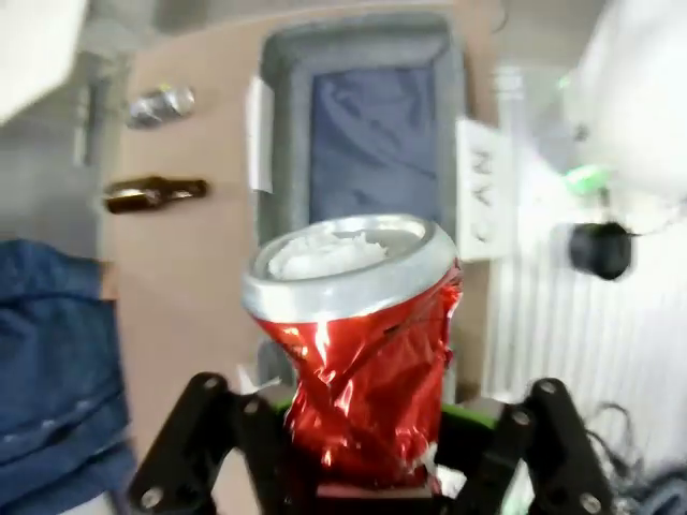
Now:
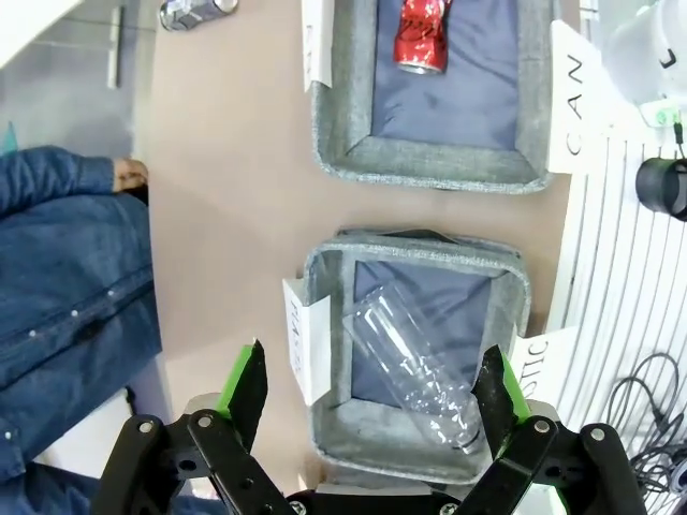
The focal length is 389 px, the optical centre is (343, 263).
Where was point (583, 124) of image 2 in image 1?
[493, 211]
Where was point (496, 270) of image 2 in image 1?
hidden
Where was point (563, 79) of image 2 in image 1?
[467, 174]
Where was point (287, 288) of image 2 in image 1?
[240, 371]
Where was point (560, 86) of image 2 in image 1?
[465, 181]
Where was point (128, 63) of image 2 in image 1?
[96, 144]
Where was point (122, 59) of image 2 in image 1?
[92, 139]
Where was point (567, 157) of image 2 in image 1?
[476, 243]
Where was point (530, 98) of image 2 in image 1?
[449, 189]
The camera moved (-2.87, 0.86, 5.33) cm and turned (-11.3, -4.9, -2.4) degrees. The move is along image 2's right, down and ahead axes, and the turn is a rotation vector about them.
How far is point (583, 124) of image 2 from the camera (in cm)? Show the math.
In image 1: (493, 211)
Lens distortion: too large to triangulate
Depth ≈ 28.5 cm
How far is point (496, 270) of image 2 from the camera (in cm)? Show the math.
In image 1: hidden, so can't triangulate
Depth ≈ 41.2 cm
